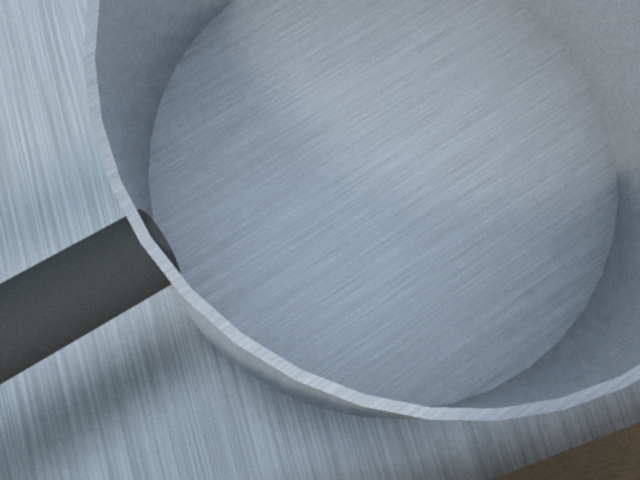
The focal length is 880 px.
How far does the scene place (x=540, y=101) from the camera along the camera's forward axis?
1.183ft

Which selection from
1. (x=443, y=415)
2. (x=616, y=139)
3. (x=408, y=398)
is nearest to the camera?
(x=443, y=415)

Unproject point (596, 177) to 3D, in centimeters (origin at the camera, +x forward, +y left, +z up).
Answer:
(35.5, -11.2, 2.5)

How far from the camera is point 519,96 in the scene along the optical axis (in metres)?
0.360

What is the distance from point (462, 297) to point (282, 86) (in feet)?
0.361

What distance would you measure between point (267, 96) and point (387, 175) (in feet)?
0.188

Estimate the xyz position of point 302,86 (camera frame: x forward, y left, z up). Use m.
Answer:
(0.353, 0.007, 0.062)

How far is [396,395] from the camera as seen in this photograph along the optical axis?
329 millimetres

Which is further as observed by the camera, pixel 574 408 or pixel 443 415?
pixel 574 408

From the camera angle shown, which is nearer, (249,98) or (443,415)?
(443,415)

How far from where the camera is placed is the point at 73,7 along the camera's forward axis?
1.166ft

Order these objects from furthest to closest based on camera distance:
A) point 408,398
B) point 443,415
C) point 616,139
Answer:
point 616,139 > point 408,398 > point 443,415

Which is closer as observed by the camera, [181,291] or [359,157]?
[181,291]

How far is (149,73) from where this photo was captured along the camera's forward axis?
315 mm

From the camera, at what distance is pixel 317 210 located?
1.121 feet

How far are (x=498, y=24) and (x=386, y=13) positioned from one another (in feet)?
0.155

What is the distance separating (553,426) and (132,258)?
0.191m

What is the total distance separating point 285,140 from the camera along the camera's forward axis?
1.138 ft

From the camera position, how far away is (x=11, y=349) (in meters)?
0.207

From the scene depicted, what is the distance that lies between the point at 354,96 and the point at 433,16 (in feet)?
0.163

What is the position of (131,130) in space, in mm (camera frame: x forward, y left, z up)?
(294, 63, 37)

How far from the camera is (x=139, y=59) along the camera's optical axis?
0.295 m

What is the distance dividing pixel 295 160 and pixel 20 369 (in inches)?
6.28
